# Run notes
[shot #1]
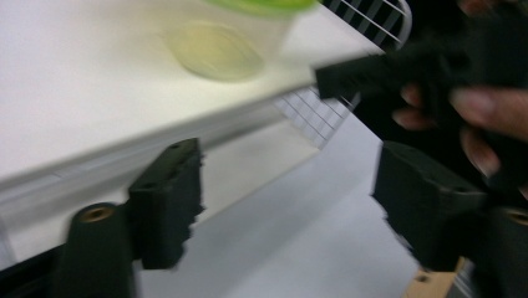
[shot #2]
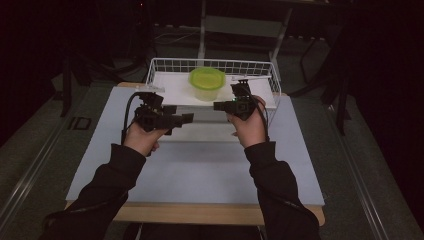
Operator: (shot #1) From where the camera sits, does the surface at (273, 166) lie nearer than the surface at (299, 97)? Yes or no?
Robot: Yes.
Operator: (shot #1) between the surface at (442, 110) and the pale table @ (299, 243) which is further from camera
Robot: The pale table @ (299, 243).
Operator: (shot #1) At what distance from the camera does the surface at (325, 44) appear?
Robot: 0.284 m.
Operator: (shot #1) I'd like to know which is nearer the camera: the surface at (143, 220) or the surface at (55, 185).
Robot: The surface at (143, 220).
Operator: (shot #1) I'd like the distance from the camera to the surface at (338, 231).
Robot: 0.382 m.
